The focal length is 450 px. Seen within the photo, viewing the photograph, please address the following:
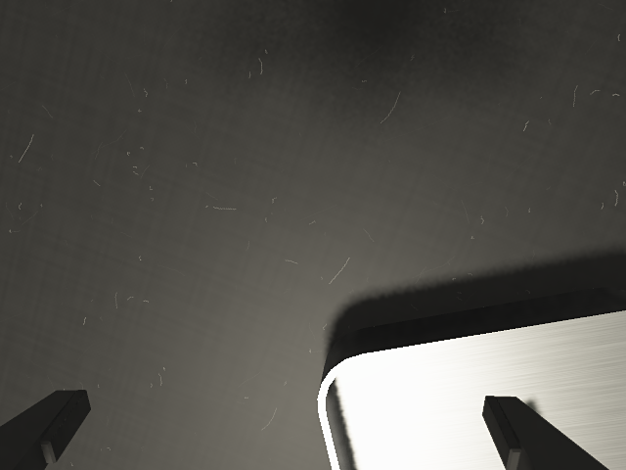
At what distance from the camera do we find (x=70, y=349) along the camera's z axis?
291mm

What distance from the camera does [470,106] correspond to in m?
0.236

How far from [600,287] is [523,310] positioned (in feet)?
0.155

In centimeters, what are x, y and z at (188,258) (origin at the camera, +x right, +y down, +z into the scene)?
(-7.5, 1.4, 27.0)

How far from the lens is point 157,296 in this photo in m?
0.277

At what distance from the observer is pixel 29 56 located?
25.9 centimetres

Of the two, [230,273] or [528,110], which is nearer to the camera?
[528,110]

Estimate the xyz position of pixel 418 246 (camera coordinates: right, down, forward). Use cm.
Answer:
(5.9, 0.6, 25.2)

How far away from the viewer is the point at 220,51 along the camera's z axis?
24.6 cm

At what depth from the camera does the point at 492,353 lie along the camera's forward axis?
25.5 centimetres

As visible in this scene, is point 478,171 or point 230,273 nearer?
point 478,171

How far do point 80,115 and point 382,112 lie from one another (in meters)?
0.175

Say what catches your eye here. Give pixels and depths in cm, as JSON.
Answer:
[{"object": "tray", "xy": [454, 383], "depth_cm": 26.1}]

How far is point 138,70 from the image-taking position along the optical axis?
0.253m

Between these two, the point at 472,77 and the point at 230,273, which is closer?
the point at 472,77

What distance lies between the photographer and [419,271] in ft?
0.836

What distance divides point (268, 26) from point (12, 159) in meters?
0.174

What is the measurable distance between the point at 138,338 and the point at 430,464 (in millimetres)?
197
